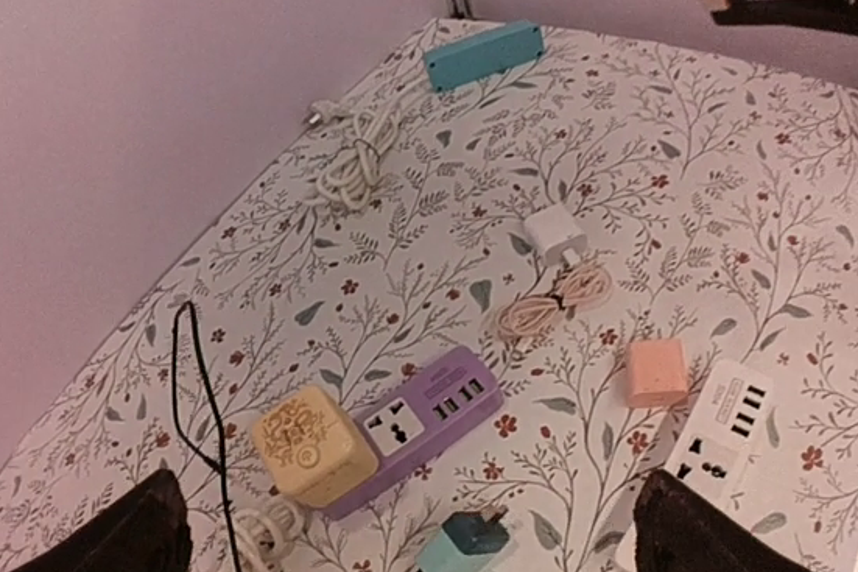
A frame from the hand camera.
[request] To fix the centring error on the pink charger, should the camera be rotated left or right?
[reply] Right
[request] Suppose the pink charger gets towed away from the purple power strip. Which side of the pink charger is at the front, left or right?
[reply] Right
